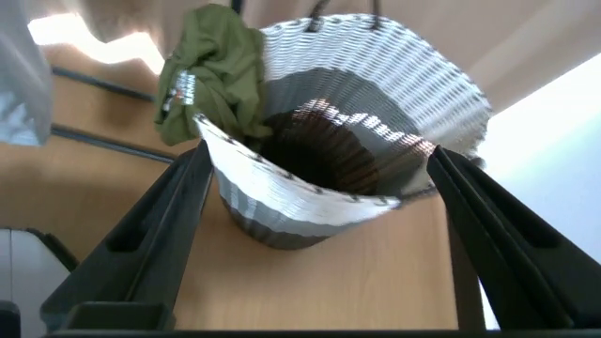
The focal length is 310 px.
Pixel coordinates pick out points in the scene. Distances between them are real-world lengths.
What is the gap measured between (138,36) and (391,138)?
706 mm

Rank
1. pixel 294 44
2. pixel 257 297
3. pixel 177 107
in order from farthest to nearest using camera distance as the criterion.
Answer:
pixel 257 297 > pixel 294 44 > pixel 177 107

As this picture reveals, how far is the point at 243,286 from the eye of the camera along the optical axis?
68.7 cm

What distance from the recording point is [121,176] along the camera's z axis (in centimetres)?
69.1

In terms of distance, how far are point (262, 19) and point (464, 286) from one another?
33.84 inches

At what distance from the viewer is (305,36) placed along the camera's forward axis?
0.497 meters

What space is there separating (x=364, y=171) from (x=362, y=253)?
0.710 feet

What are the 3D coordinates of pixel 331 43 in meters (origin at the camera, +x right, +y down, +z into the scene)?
(0.061, -0.236, 0.557)

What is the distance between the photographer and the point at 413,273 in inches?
32.63

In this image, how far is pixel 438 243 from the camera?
2.901 ft

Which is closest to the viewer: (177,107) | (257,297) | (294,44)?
(177,107)

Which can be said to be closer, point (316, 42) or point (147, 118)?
point (316, 42)

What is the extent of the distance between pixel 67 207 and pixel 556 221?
3.553 ft

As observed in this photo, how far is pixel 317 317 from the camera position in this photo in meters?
0.714

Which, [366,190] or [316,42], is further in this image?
[366,190]

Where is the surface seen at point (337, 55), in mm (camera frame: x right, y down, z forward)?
(76, -228, 595)

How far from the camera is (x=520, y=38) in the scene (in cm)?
66.7

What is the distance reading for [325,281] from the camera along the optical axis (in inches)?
29.54

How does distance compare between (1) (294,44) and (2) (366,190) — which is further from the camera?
(2) (366,190)

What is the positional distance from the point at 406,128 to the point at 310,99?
225 millimetres

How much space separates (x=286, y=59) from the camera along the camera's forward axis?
0.532m

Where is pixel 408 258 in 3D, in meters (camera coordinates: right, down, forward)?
(0.304, 0.240, 0.839)

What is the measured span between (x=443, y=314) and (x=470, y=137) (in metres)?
0.522
